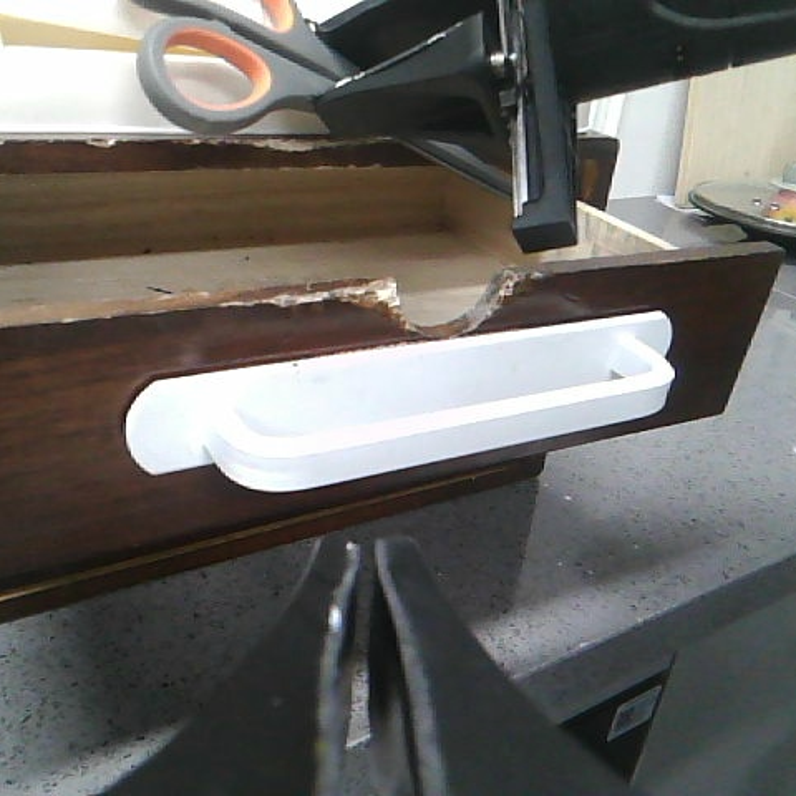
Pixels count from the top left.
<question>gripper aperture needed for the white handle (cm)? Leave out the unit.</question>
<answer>3.7</answer>
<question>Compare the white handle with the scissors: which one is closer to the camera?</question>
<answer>white handle</answer>
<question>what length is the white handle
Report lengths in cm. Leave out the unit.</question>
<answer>18.1</answer>
